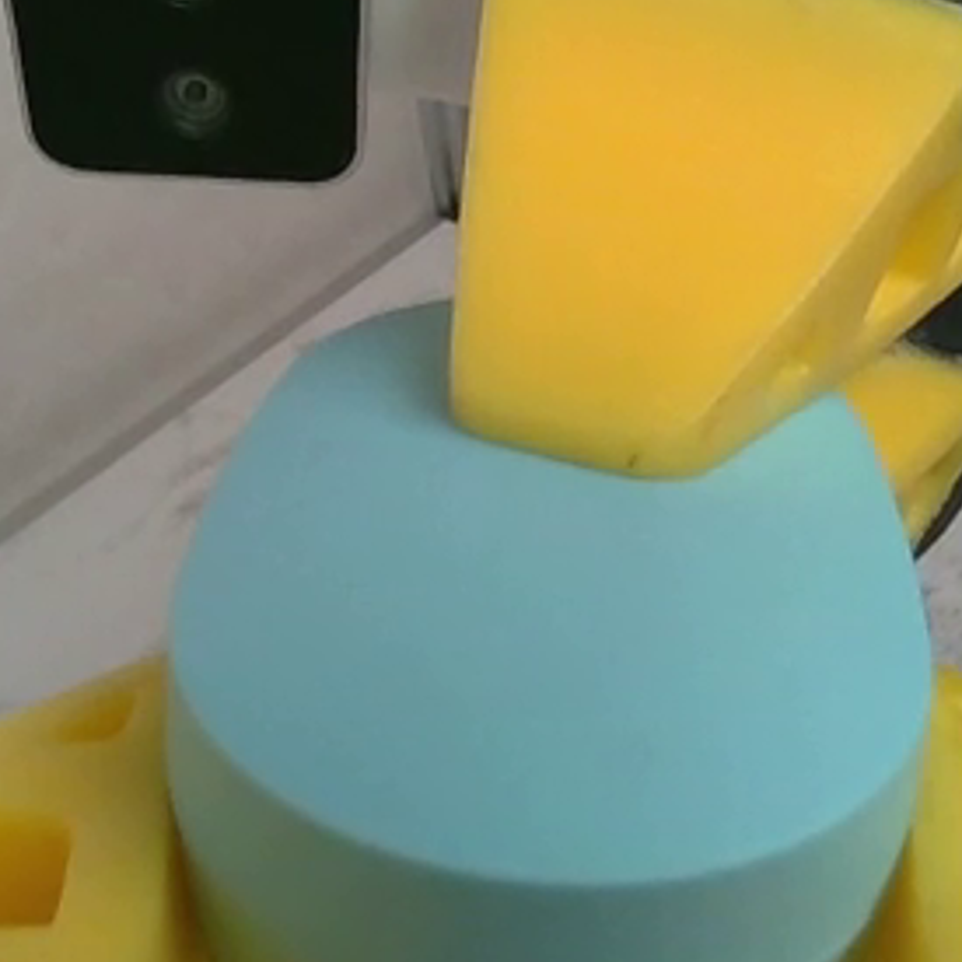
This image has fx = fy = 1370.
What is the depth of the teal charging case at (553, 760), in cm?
6.3
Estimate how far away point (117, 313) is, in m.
0.77
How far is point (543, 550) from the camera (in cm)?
7.0
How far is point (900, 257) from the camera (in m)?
0.09
